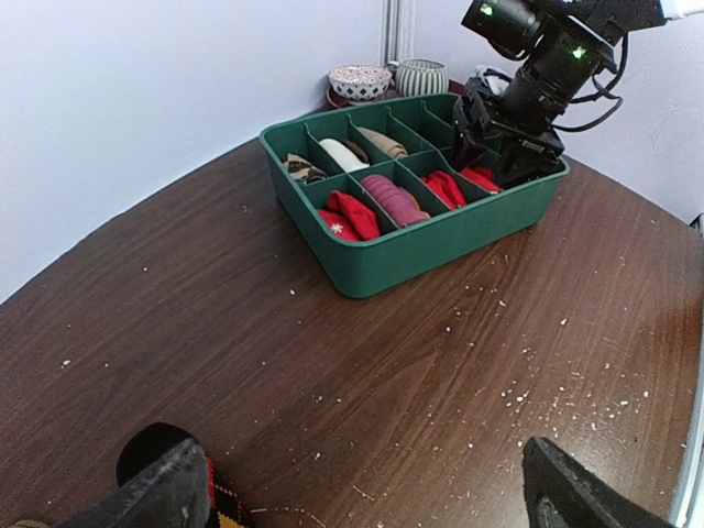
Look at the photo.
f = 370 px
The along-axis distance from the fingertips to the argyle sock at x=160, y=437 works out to 9 cm.
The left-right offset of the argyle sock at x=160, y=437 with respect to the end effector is 15 cm left.
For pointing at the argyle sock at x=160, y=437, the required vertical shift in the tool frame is down.
